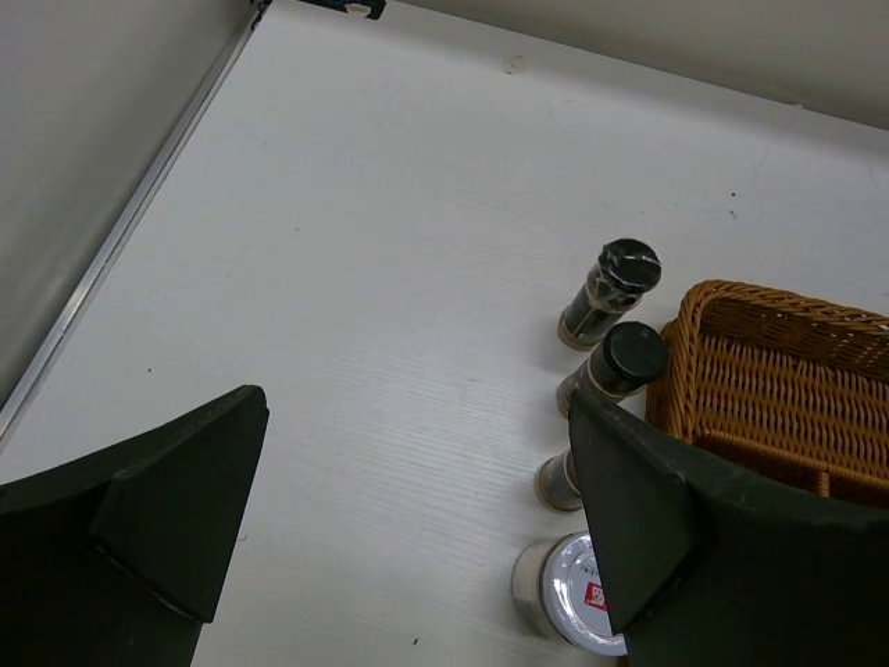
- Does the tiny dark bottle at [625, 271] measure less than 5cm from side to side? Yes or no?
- yes
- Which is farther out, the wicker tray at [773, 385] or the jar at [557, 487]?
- the wicker tray
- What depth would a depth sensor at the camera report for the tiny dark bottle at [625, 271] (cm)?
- approximately 35cm
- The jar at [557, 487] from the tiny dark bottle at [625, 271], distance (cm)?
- approximately 15cm
